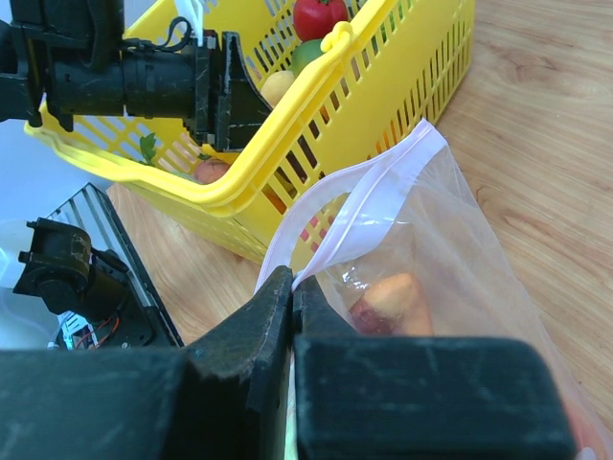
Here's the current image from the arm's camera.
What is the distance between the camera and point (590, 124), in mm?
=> Approx. 445 millimeters
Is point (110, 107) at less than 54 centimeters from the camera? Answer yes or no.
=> Yes
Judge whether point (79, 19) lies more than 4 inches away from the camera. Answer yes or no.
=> Yes
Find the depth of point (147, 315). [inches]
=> Approx. 20.9 inches
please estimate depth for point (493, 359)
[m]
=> Approx. 0.033 meters
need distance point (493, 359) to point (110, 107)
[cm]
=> Approx. 36.6 centimeters
